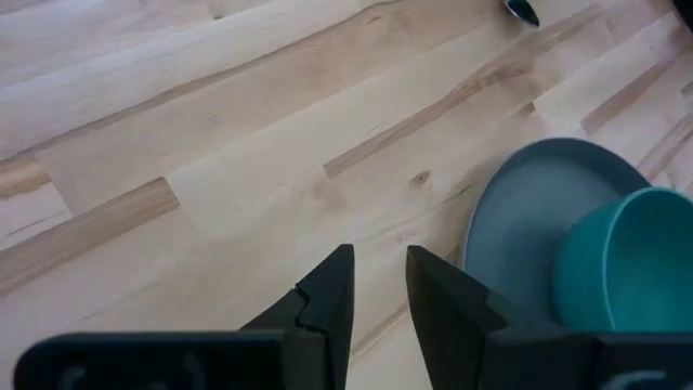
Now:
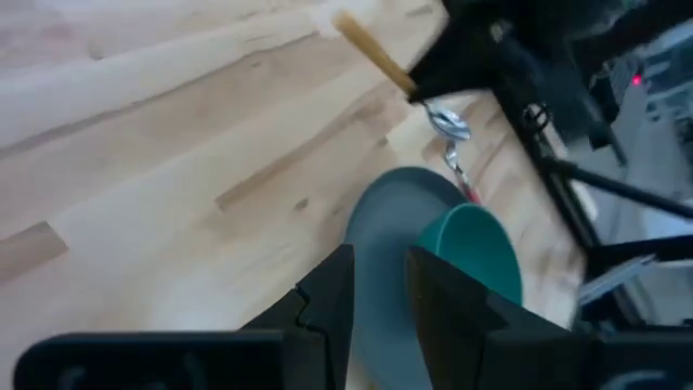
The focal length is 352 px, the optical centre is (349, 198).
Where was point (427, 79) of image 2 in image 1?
moved
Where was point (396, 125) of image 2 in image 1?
[548, 87]
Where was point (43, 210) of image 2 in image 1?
[161, 167]
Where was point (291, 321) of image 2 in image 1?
on the gripper
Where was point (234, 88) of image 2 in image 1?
[350, 44]
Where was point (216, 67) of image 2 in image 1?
[332, 23]
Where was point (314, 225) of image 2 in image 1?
[435, 203]
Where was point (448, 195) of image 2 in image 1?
[621, 177]
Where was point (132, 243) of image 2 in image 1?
[237, 205]
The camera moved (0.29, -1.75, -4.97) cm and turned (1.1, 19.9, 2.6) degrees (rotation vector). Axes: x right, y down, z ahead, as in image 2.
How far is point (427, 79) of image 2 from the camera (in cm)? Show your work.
Match in image 1: it moved, so can't triangulate
Depth by eye ≈ 26.4 cm
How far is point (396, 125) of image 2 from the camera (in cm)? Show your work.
Match in image 1: (548, 87)
Lens distortion: small
With the camera's turn undone = (548, 87) rotated by (-1.1, -19.9, -2.6) degrees = (404, 101)
Shift in y = 101 − 125 = -24 px
Pixels from centre = 101 − 198 = -97 px
Depth = (focal length × move down − pixels from centre × move ahead) / shift = (352 × (-1.75) − (-97) × (-4.97)) / (-24) = (-616 − 482.09) / (-24) = -1098.09 / (-24) = 45.8 cm
